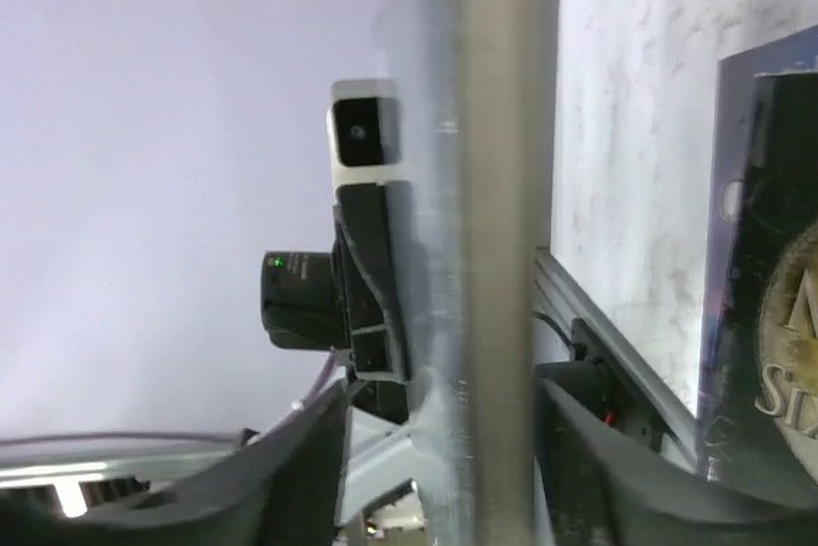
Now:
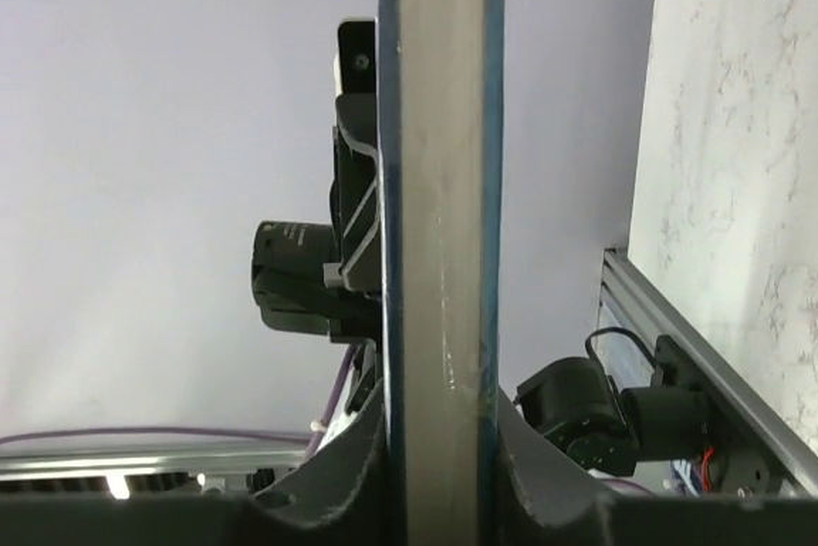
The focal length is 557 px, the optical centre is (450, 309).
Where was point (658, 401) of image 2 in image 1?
[568, 374]
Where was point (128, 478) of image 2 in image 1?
[83, 485]
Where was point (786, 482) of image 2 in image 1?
[666, 436]
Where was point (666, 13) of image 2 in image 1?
[568, 26]
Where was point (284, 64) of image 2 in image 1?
[222, 76]
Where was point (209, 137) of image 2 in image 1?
[151, 146]
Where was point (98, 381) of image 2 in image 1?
[45, 389]
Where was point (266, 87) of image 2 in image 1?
[205, 98]
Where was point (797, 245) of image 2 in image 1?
[662, 221]
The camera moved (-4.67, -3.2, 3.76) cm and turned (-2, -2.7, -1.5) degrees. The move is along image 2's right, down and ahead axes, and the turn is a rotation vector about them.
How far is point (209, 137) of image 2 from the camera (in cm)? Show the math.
Same point in image 1: (151, 146)
Lens distortion: small
Corrected for the turn = (151, 146) rotated by (2, 2.7, 1.5) degrees = (185, 121)
Shift in x = 185 - 209 = -24 px
Pixels from centre = 185 - 450 = -265 px
Depth = (focal length * move right - pixels from centre * move ahead) / shift = (557 * (-4.67) - (-265) * 3.76) / (-24) = (-2601.19 - (-996.4)) / (-24) = -1604.79 / (-24) = 66.9 cm
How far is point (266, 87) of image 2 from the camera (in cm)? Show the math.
Same point in image 1: (205, 98)
Lens distortion: small
Corrected for the turn = (205, 98) rotated by (2, 2.7, 1.5) degrees = (238, 74)
Shift in x = 238 - 266 = -28 px
Pixels from centre = 238 - 450 = -212 px
Depth = (focal length * move right - pixels from centre * move ahead) / shift = (557 * (-4.67) - (-212) * 3.76) / (-28) = (-2601.19 - (-797.12)) / (-28) = -1804.07 / (-28) = 64.4 cm
